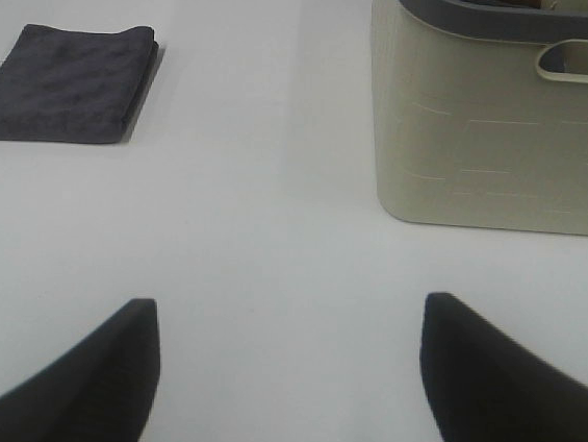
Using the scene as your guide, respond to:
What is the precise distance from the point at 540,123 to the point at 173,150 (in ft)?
1.023

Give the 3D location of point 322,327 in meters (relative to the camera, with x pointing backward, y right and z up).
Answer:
(-0.384, 0.020, -0.078)

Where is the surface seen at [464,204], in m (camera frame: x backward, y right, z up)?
(-0.415, 0.135, 0.013)

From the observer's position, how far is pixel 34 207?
0.443m

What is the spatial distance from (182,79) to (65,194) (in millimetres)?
181

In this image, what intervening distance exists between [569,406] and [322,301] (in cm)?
32.3

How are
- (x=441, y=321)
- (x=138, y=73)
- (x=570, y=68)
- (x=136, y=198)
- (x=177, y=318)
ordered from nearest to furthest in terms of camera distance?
(x=441, y=321)
(x=570, y=68)
(x=177, y=318)
(x=136, y=198)
(x=138, y=73)

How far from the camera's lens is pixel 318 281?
0.407m

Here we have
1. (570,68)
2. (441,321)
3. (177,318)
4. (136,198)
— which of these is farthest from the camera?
(136,198)

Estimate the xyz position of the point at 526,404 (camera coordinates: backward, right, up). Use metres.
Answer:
(-0.077, 0.033, -0.026)

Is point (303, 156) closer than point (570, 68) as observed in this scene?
No

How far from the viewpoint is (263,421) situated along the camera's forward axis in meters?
0.344

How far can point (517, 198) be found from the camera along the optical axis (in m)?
0.403

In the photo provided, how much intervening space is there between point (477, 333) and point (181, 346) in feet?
0.997

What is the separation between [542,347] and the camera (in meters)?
0.382

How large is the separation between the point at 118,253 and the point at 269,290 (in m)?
0.125

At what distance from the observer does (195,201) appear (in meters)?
0.451

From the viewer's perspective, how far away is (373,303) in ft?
1.304

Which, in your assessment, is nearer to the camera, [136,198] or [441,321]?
[441,321]

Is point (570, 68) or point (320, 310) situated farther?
point (320, 310)

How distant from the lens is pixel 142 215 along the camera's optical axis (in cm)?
44.1

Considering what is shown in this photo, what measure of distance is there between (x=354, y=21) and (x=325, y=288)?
37.5 centimetres

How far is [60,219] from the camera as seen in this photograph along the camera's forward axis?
0.436 meters
